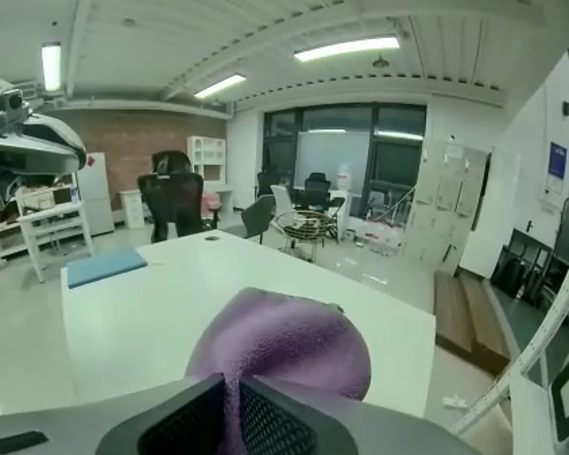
**Question:** Give me the range from the camera to the point at [357, 278].
**Answer:** approximately 234.5 centimetres

**Question:** Between the cloth near [282, 339] and the point at [407, 196], which is at greater depth?
**Answer:** the point at [407, 196]

**Question:** what is distance of the point at [193, 262] to the camera
**Answer:** approximately 51.4 centimetres

**Question:** Let me know the depth of the point at [237, 170].
**Answer:** approximately 531.8 centimetres

**Question:** Checking: how far is the point at [70, 351] from my camera right now?
**Answer:** approximately 15.4 centimetres

**Question:** How far is the point at [70, 351] away from the cloth near [282, 339]?
**Answer:** approximately 33.1 centimetres

**Question:** Depth reading at the point at [294, 268]?
**Answer:** approximately 56.3 centimetres

